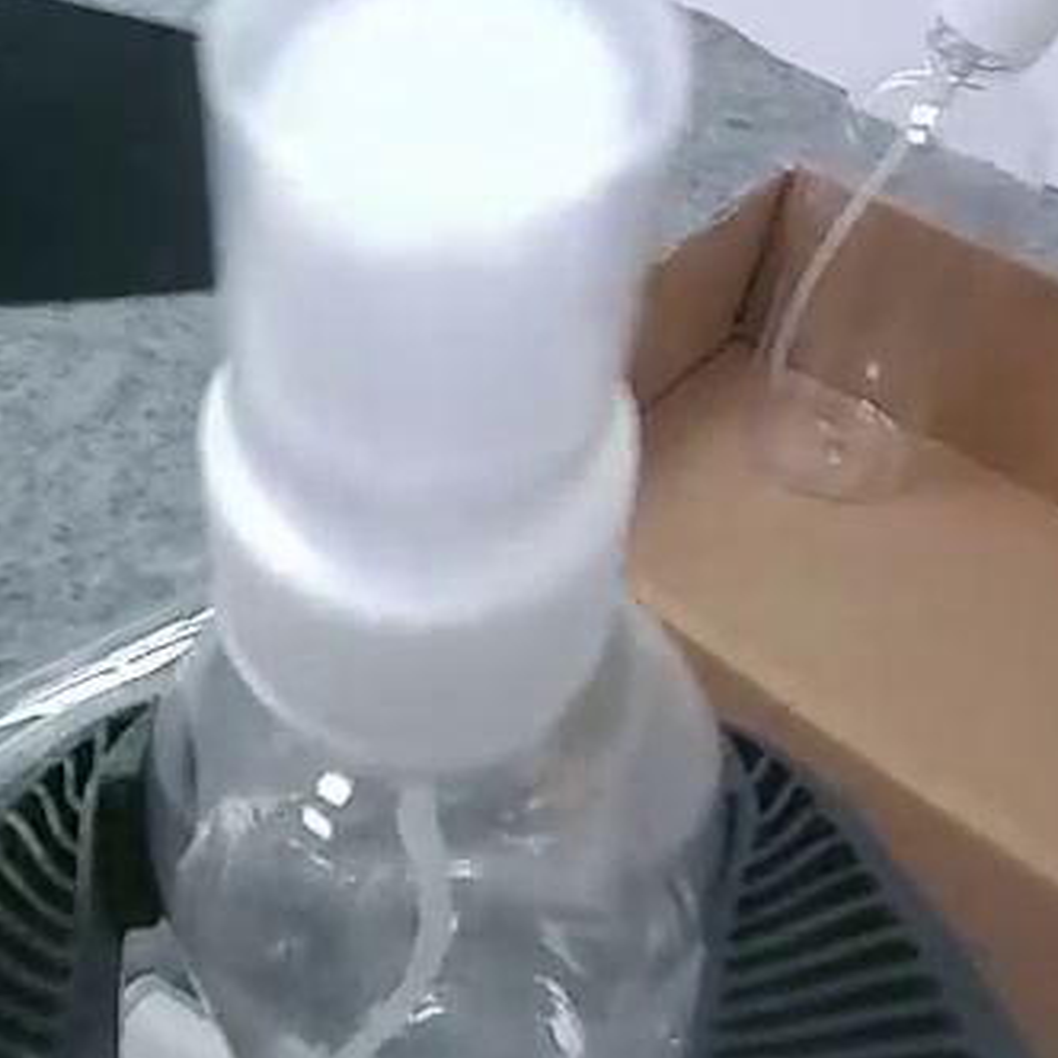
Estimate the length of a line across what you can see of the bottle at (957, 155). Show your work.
Actual size ~ 3.9 cm
Opposite edges: (846, 112), (1030, 184)
Size in pixels = sqrt((1030 - 846)**2 + (184 - 112)**2) = 198 px
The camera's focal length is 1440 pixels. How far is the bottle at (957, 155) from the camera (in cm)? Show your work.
Distance = focal length * actual size / size in pixels = 1440 * 3.9 / 198 = 28.4 cm
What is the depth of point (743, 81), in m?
0.485
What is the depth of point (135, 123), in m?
0.112
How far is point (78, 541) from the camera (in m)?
0.293
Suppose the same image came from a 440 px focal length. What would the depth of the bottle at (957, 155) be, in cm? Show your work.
Distance = focal length * actual size / size in pixels = 440 * 3.9 / 198 = 8.7 cm
